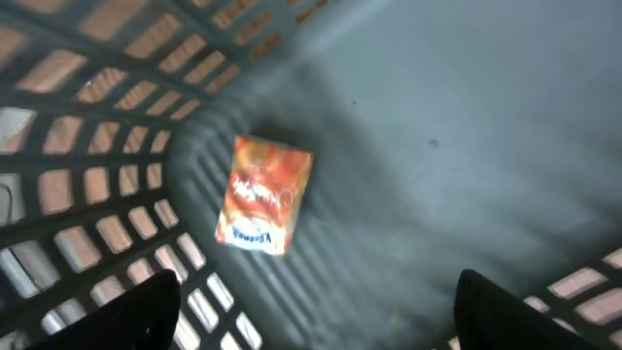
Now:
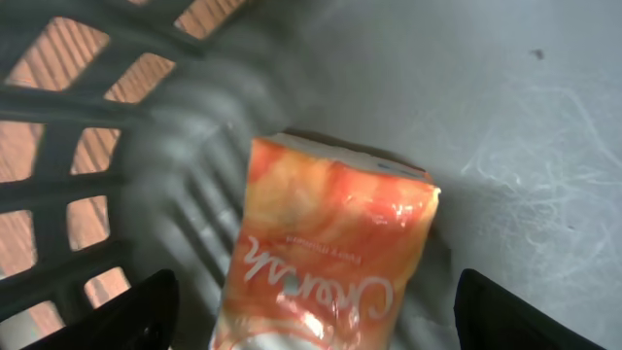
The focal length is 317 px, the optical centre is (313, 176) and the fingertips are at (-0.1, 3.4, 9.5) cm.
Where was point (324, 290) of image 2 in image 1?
[266, 196]
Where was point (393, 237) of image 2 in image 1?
[292, 172]
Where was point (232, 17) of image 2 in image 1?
[226, 81]
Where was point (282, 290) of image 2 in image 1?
[248, 197]
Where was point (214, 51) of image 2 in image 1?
[217, 97]
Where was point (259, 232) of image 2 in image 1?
[239, 172]
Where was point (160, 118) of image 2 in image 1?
[189, 127]
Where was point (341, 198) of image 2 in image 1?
[273, 158]
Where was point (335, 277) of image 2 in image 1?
[270, 189]
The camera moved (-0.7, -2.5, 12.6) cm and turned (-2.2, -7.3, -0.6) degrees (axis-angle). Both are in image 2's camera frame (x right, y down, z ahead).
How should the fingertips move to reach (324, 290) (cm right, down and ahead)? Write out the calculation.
Same point in image 1: (266, 196)
Lens distortion: small
Without the rotation = (266, 196) rotated by (2.2, 7.3, 0.6) degrees = (307, 183)
Shift in y = 183 - 290 = -107 px
Pixels from centre = 183 - 176 = 7 px
Depth = (focal length * move down - pixels from centre * move ahead) / shift = (317 * (-2.5) - 7 * 12.6) / (-107) = (-792.5 - 88.2) / (-107) = -880.7 / (-107) = 8.2 cm
Right of the camera = (x - centre x) * depth / focal length = (324 - 313) * 8.2 / 317 = 0.3 cm
Down from the camera = (y - centre y) * depth / focal length = (290 - 176) * 8.2 / 317 = 2.9 cm
From the fingertips = (right, down, depth) - fingertips = (0.3, 2.9, 8.2) - (-0.1, 3.4, 9.5) = (0.4, -0.5, -1.3) cm
Between the fingers? yes
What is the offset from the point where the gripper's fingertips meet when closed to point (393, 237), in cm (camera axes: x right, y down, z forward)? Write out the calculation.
Same point in image 1: (292, 172)
Lens distortion: small
Without the rotation = (292, 172) rotated by (2.2, 7.3, 0.6) degrees = (333, 160)
Shift in y = 160 - 237 = -77 px
Pixels from centre = 160 - 176 = -16 px
Depth = (focal length * move down - pixels from centre * move ahead) / shift = (317 * (-2.5) - (-16) * 12.6) / (-77) = (-792.5 - (-201.6)) / (-77) = -590.9 / (-77) = 7.7 cm
Right of the camera = (x - centre x) * depth / focal length = (393 - 313) * 7.7 / 317 = 1.9 cm
Down from the camera = (y - centre y) * depth / focal length = (237 - 176) * 7.7 / 317 = 1.5 cm
From the fingertips = (right, down, depth) - fingertips = (1.9, 1.5, 7.7) - (-0.1, 3.4, 9.5) = (2.0, -1.9, -1.8) cm
Between the fingers? no
